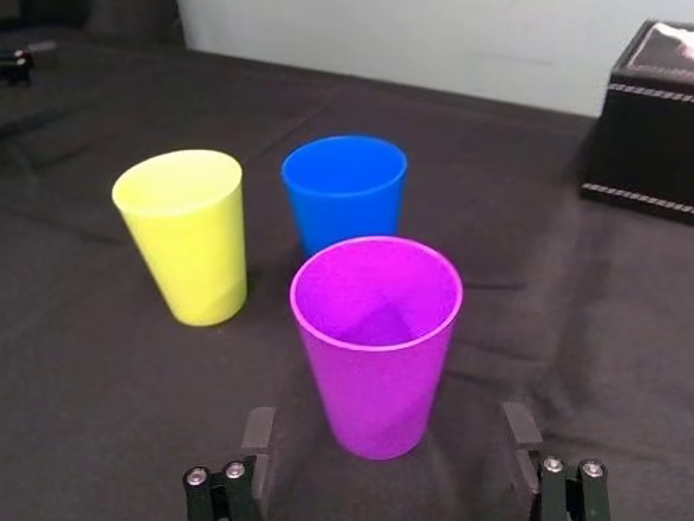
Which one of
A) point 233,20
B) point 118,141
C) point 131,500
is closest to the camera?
point 131,500

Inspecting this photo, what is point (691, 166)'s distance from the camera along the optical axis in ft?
1.117

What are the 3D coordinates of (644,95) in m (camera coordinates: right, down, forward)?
(0.184, -0.102, 0.332)

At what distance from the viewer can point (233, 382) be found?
279 mm

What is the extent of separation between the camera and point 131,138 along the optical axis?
19.94 inches

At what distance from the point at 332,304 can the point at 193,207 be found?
7.9 centimetres

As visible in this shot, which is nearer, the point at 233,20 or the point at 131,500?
the point at 131,500

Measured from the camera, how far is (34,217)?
408 mm

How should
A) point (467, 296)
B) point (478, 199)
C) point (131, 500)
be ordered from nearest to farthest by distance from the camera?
1. point (131, 500)
2. point (467, 296)
3. point (478, 199)

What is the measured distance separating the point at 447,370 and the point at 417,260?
8.0 centimetres

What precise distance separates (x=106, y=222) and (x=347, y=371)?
0.275 metres

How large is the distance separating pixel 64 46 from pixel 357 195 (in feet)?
2.225

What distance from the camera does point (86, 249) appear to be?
1.226 feet

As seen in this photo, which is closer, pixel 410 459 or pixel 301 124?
pixel 410 459

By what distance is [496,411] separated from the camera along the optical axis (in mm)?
259

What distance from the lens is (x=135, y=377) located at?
0.934ft

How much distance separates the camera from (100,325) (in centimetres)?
31.6

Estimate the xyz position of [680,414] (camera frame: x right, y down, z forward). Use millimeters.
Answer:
(155, 72, 252)

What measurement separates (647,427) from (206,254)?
22.3 cm

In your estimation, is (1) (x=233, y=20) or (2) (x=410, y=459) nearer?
(2) (x=410, y=459)

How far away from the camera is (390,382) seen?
19.9 centimetres

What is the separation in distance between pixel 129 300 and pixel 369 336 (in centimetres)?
16.1

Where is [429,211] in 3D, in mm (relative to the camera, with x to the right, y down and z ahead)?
(59, -35, 392)
